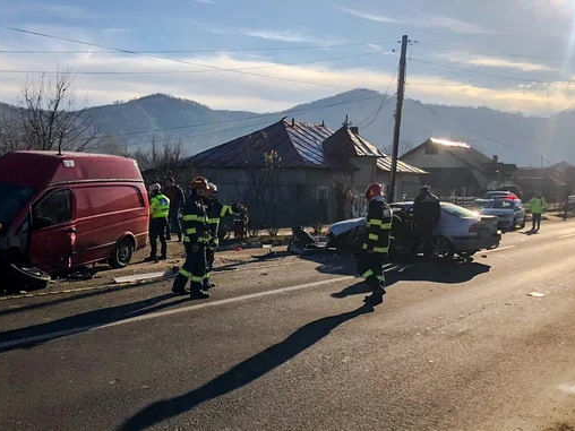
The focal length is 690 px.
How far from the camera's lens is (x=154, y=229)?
14688mm

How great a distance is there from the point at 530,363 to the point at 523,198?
181 feet

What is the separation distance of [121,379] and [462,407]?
115 inches

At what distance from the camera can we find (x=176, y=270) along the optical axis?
1286 centimetres

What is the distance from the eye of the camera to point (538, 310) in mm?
10331

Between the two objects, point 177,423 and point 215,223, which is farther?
point 215,223

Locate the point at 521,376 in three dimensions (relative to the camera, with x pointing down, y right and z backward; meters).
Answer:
(1.56, 2.27, -6.81)

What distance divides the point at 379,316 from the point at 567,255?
11.2m

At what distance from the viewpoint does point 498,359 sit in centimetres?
738

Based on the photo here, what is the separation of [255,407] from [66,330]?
3.19 meters

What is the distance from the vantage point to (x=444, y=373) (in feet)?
22.0

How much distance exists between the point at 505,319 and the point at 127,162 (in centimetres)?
776

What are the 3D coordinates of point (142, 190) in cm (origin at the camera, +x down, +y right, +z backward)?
(-50, -295, -1387)

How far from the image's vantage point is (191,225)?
32.9 feet

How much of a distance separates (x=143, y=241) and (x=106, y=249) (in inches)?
56.3

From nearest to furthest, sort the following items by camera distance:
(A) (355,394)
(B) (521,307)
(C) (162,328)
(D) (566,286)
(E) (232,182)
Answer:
(A) (355,394) < (C) (162,328) < (B) (521,307) < (D) (566,286) < (E) (232,182)

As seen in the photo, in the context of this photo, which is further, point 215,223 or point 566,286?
point 566,286

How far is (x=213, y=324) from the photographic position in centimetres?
839

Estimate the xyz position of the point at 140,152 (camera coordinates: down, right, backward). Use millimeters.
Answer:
(-4372, -10112, -47204)

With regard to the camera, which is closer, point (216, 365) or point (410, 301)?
point (216, 365)

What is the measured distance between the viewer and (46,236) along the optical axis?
35.4 feet

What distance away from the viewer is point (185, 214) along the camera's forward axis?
10.1 m

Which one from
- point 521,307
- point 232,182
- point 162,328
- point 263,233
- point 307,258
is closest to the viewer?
point 162,328
